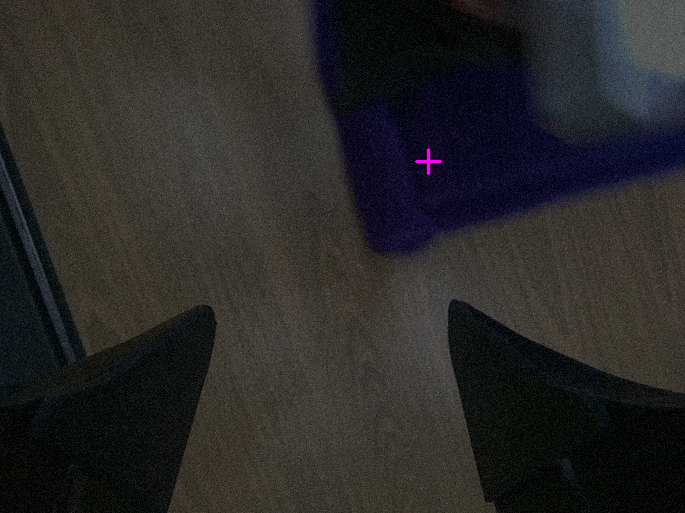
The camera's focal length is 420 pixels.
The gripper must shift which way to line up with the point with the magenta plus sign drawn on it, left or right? Right
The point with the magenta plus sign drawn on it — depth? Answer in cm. 27.1 cm
